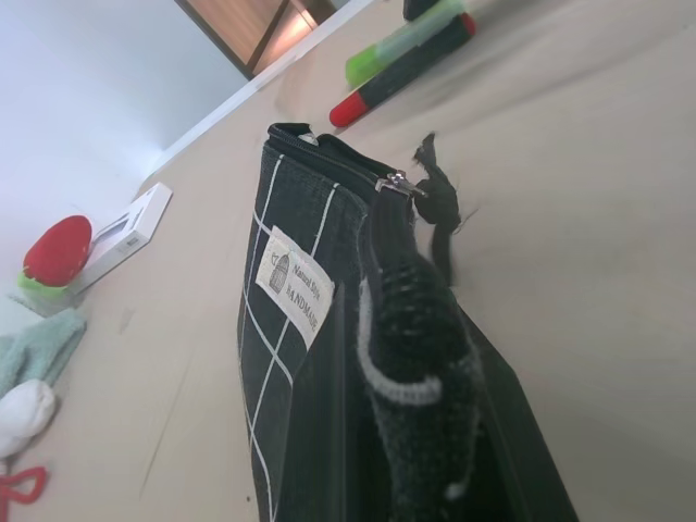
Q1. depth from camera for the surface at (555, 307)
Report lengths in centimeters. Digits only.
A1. 14.6

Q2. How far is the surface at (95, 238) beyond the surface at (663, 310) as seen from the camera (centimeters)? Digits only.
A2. 50.9

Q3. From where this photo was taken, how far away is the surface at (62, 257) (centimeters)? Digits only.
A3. 56.1

